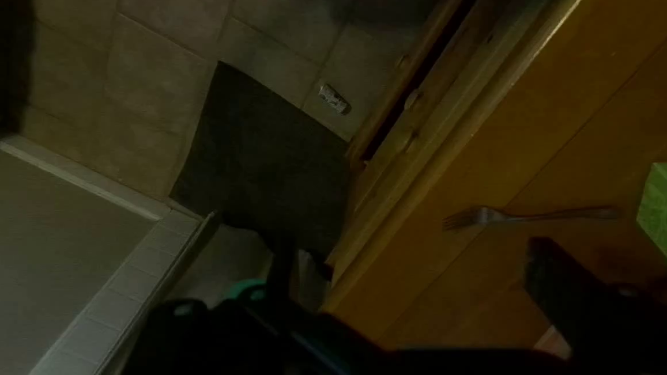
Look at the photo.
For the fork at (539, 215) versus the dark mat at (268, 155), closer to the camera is the fork.
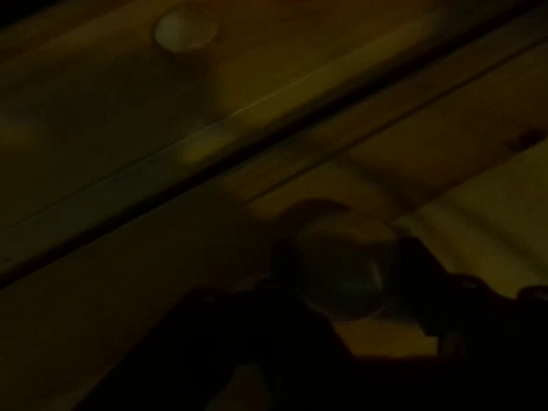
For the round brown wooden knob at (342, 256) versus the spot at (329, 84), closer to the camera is the round brown wooden knob at (342, 256).
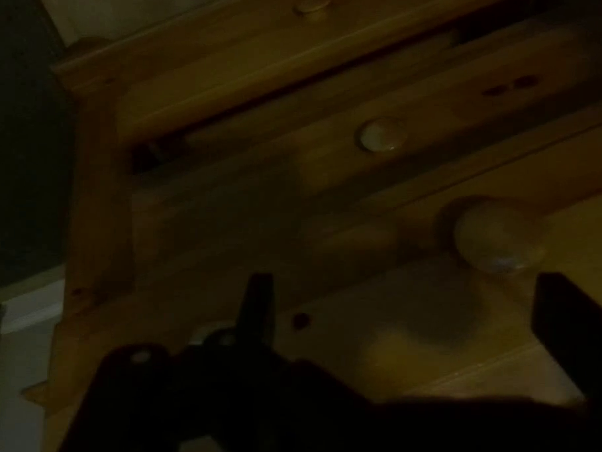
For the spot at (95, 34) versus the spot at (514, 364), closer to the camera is the spot at (514, 364).
